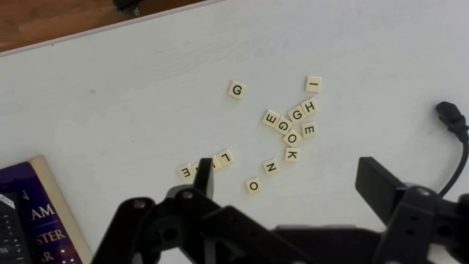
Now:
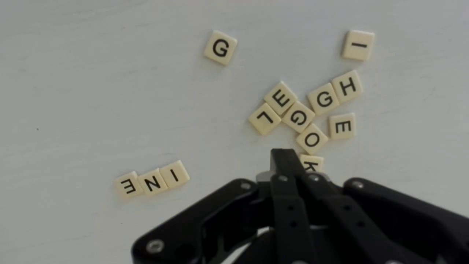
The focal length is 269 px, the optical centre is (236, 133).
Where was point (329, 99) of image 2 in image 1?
[299, 114]
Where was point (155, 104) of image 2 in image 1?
[201, 123]
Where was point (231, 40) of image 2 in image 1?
[243, 85]
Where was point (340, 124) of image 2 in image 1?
[307, 128]
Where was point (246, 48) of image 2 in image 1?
[251, 89]
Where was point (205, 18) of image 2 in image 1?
[228, 74]
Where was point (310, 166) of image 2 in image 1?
[292, 154]
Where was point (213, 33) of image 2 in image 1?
[232, 82]
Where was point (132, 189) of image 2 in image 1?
[188, 174]
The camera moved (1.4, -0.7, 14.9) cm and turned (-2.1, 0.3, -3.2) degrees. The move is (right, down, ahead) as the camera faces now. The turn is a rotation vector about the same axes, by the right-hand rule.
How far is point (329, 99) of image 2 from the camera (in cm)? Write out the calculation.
In image 1: (299, 114)
Lens distortion: small
With the camera's turn undone = (299, 114) rotated by (2.1, -0.3, 3.2) degrees = (299, 108)
Disparity in x = 299 - 329 = -30 px
Pixels from centre = 299 - 236 = 63 px
Depth = (focal length · move right - pixels from centre · move ahead) / disparity = (269 · 1.4 - 63 · 14.9) / (-30) = (376.6 - 938.7) / (-30) = -562.1 / (-30) = 18.7 cm
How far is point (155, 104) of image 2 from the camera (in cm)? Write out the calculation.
In image 1: (201, 123)
Lens distortion: small
With the camera's turn undone = (201, 123) rotated by (2.1, -0.3, 3.2) degrees = (200, 111)
Disparity in x = 200 - 155 = 45 px
Pixels from centre = 200 - 236 = -36 px
Depth = (focal length · move right - pixels from centre · move ahead) / disparity = (269 · 1.4 - (-36) · 14.9) / 45 = (376.6 - (-536.4)) / 45 = 913 / 45 = 20.3 cm
